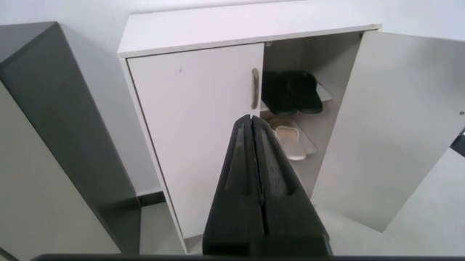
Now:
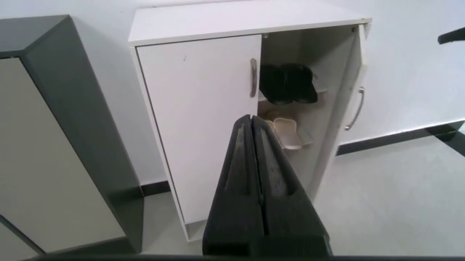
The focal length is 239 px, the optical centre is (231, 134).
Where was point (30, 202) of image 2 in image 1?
[16, 222]
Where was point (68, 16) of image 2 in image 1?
[56, 23]
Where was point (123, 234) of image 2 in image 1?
[117, 249]
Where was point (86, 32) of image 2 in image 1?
[76, 39]
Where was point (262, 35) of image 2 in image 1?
[265, 43]
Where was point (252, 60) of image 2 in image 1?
[254, 70]
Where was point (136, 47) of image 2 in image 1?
[127, 59]
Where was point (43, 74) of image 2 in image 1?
[24, 88]
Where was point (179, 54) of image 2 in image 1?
[175, 65]
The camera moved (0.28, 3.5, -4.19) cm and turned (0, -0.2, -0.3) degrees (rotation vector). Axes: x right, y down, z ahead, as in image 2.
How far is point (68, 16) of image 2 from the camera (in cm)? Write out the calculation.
In image 1: (56, 23)
Lens distortion: small
With the camera's turn undone = (56, 23) rotated by (0, 0.2, 0.3) degrees = (58, 22)
Disparity in x = 58 - 68 = -10 px
Pixels from centre = 58 - 231 = -173 px
Depth = (focal length × move right - pixels from centre × move ahead) / disparity = (239 × 0.28 - (-173) × (-4.19)) / (-10) = (66.92 - 724.87) / (-10) = -657.95 / (-10) = 65.8 cm
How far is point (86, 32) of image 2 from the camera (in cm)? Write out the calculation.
In image 1: (76, 39)
Lens distortion: small
With the camera's turn undone = (76, 39) rotated by (0, 0.2, 0.3) degrees = (78, 38)
Disparity in x = 78 - 86 = -8 px, too small to triangulate
Estimated depth ≈ 69.3 cm
